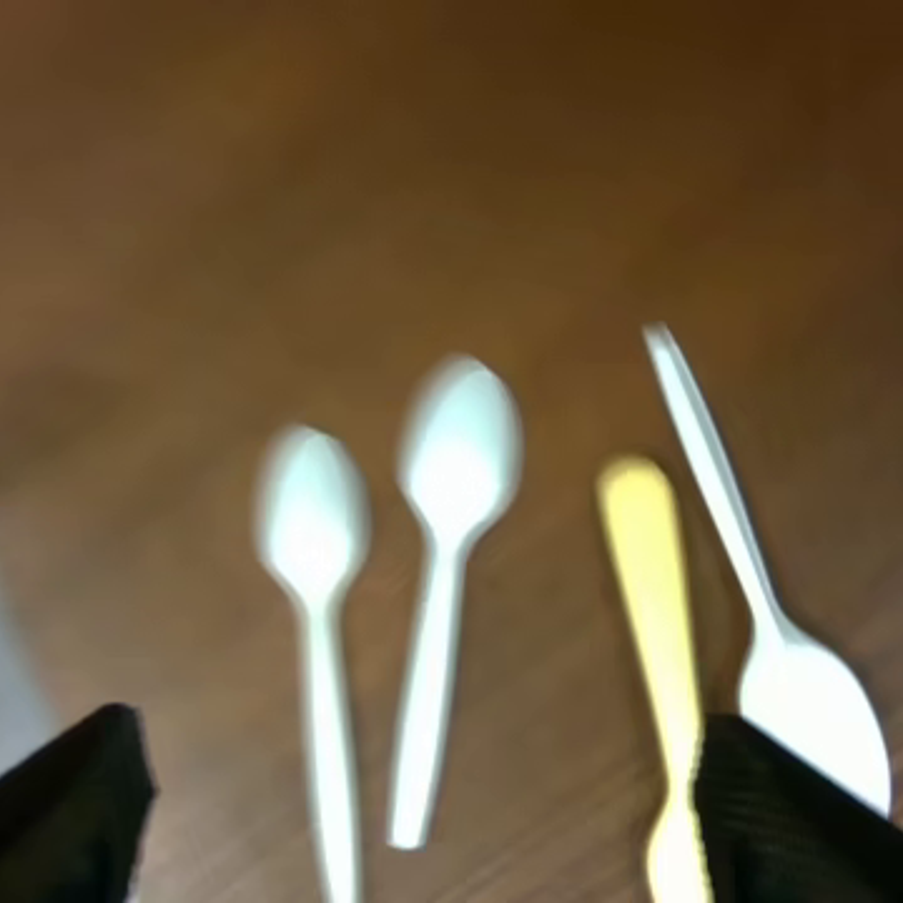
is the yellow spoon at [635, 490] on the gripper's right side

yep

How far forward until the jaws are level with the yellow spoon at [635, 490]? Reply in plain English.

162 mm or so.

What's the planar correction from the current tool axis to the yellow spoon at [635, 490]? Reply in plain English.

Move the gripper 69 mm to the right and 50 mm down.

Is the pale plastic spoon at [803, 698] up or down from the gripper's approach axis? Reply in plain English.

You'd move down.

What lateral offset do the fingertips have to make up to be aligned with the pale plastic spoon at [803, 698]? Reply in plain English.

114 mm to the right or so.

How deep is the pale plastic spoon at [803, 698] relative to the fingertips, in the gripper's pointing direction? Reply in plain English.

117 mm in the pointing direction.

